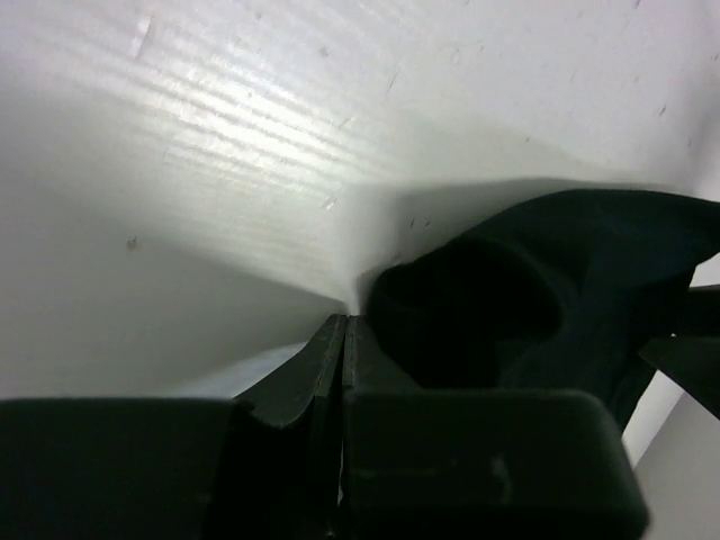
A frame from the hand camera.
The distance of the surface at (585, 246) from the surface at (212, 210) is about 13.9 cm.
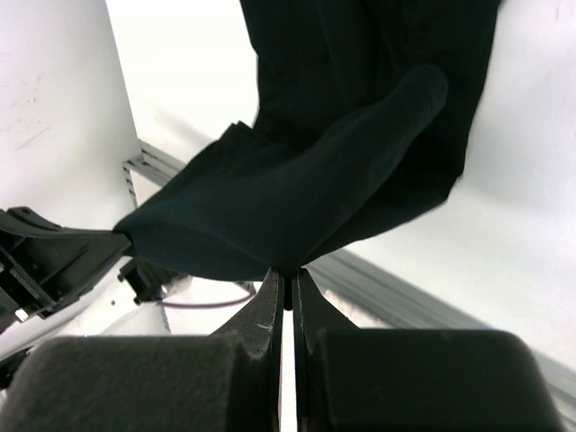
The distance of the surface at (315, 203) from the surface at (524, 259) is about 23.2 cm.
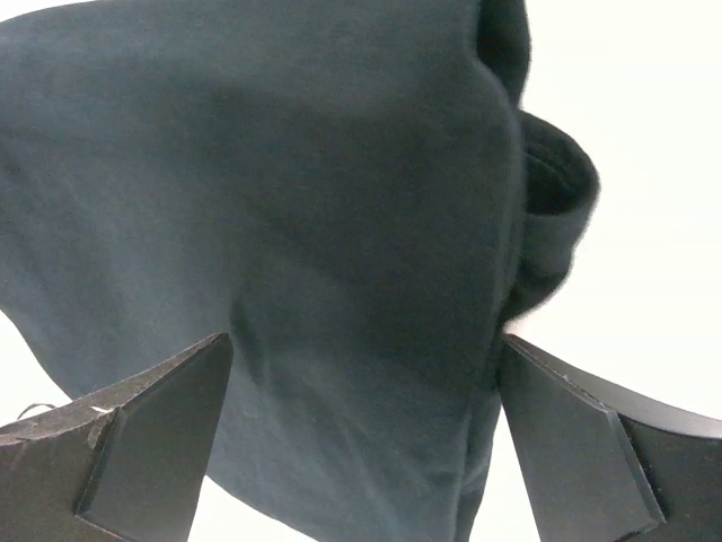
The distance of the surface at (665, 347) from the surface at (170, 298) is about 17.5 cm.
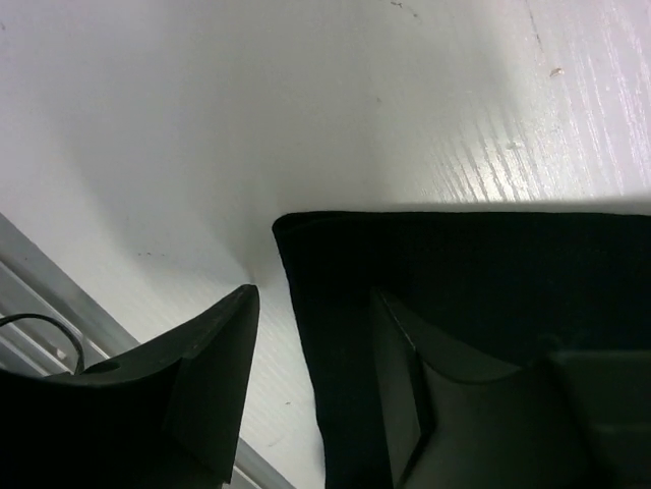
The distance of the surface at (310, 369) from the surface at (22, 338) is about 13.7 cm.
